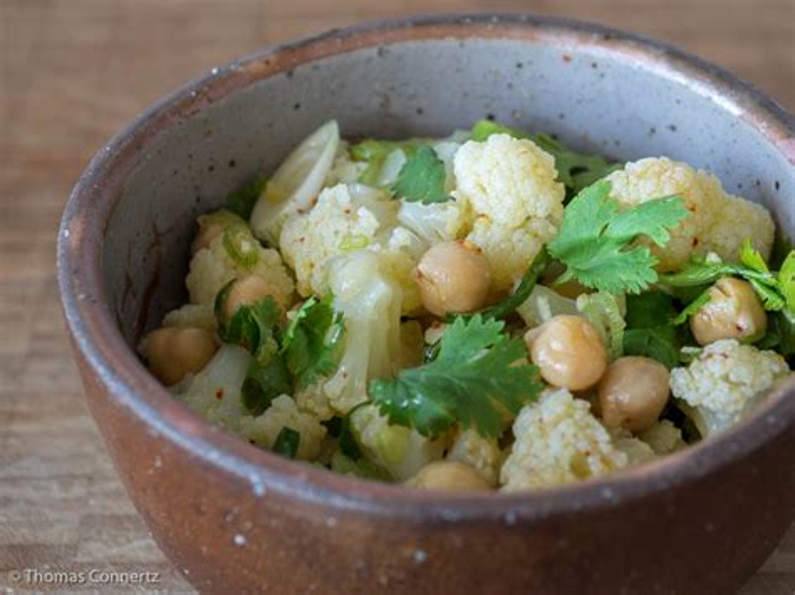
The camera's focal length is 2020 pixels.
**The cauliflower floret at [705, 210] is how far from the cilantro leaf at [462, 382], in millimeters?**
Approximately 55 mm.

**distance from pixel [762, 441] to the chickpea at [567, 352], in millimeters?**
Approximately 34 mm.

**What's the z-distance of the cauliflower floret at [705, 210] from the camera, in millimeters?**
Approximately 325 mm.

**How far does pixel [460, 356] lie from the point of view of this shot, in millimeters?**
Approximately 302 mm.

**Depth to the chickpea at [567, 352], please. Use millimeters.**
Approximately 299 mm.

